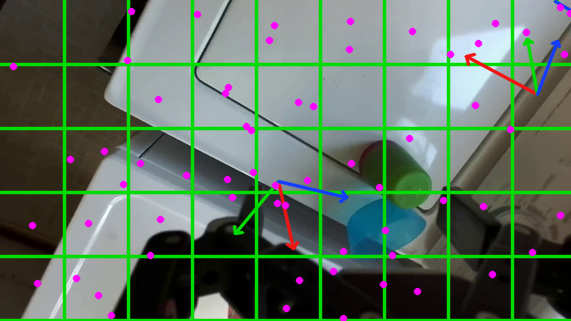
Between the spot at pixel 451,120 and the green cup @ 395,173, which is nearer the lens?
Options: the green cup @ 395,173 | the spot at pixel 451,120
the green cup @ 395,173
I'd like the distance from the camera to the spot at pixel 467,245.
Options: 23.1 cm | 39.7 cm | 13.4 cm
13.4 cm
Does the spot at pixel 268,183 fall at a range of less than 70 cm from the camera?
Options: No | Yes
Yes
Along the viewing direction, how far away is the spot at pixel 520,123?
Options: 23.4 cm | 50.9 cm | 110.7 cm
50.9 cm
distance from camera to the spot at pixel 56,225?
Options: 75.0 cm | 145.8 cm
145.8 cm
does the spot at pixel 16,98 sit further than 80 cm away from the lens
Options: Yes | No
Yes
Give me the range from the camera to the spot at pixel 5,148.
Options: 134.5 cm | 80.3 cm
134.5 cm
